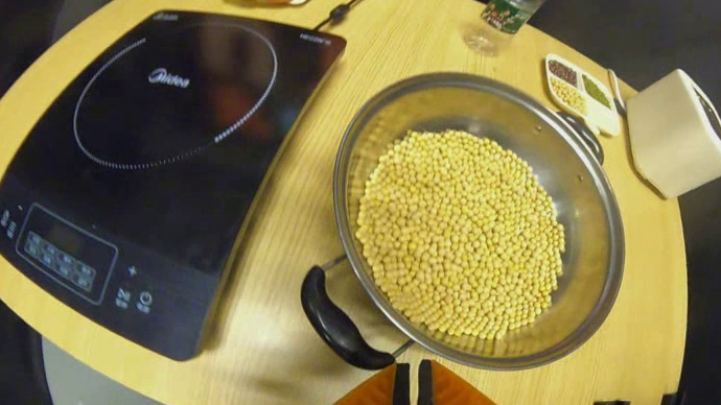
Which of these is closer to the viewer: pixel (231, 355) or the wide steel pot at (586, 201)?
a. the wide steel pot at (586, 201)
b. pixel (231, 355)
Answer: b
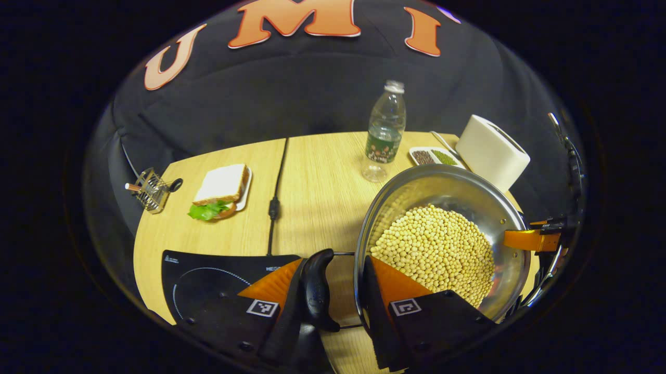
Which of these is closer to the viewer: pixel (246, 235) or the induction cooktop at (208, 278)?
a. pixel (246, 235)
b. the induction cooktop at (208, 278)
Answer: b
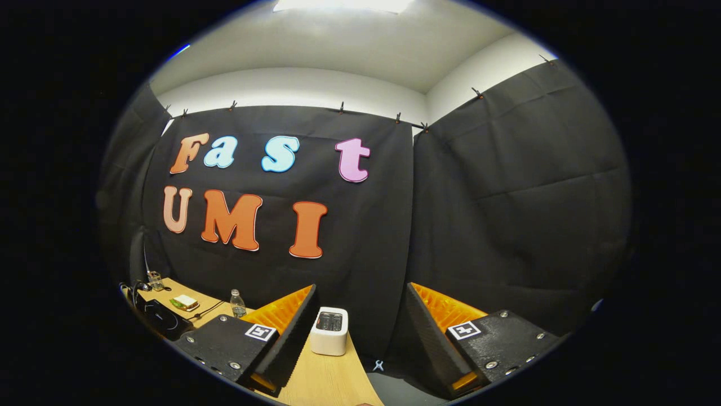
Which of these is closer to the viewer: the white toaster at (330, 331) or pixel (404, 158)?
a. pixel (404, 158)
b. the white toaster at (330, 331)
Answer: b
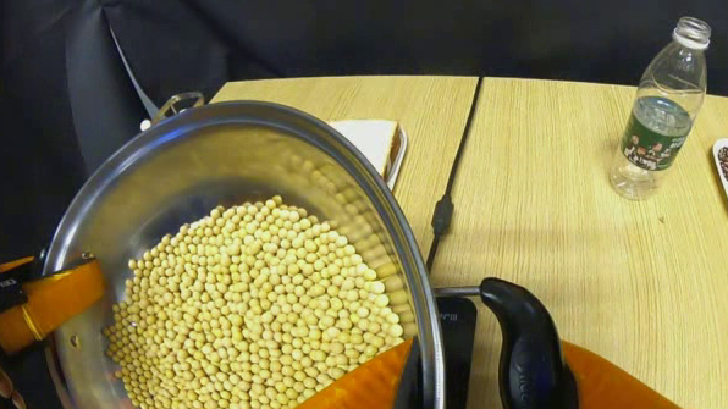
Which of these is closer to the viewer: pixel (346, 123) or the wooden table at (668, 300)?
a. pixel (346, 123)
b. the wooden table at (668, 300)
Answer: b
